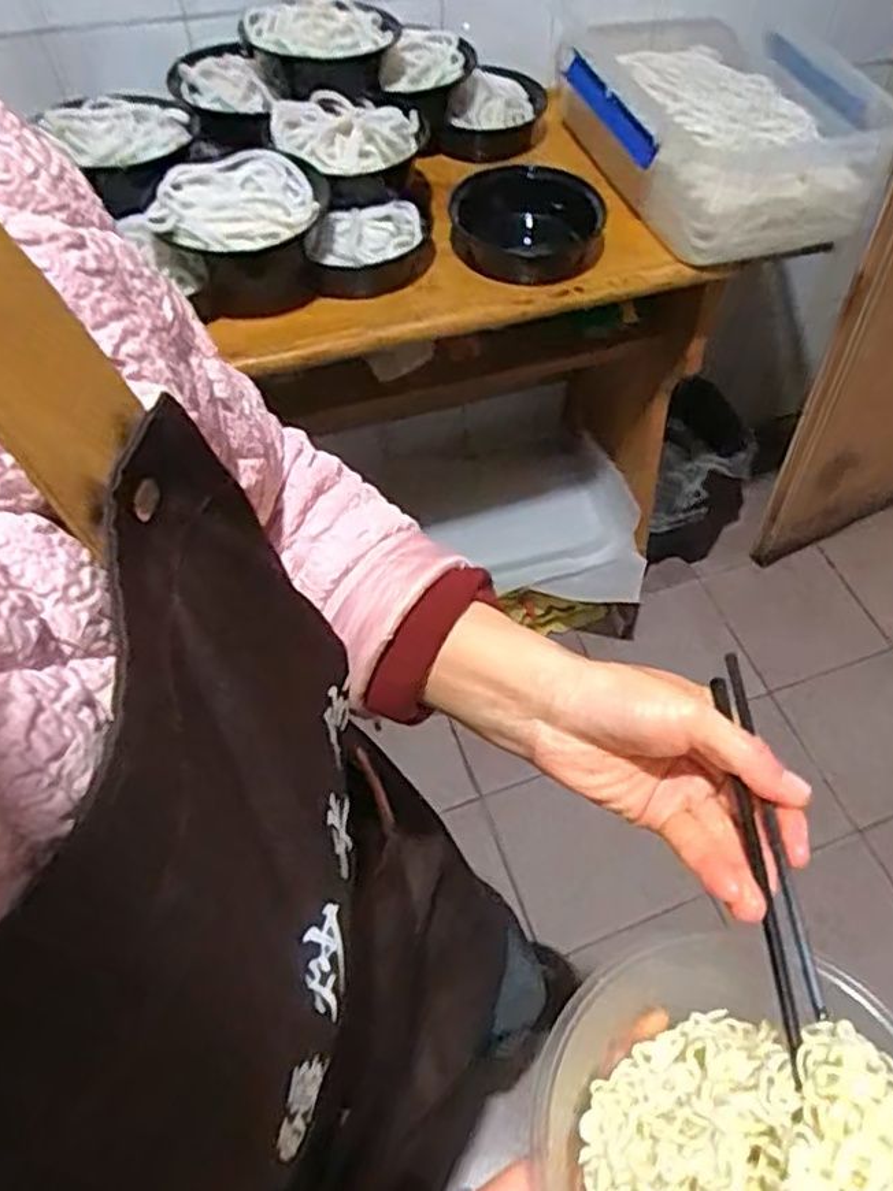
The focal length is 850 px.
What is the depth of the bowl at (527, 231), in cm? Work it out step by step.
Endpoints: (450, 224), (606, 224)
True size ≈ 17.0 cm
Size in the image = 606 − 450 = 156 px
Distance from the camera = focal length × true size ÷ size in the image = 850 × 17.0 ÷ 156 = 92.6 cm
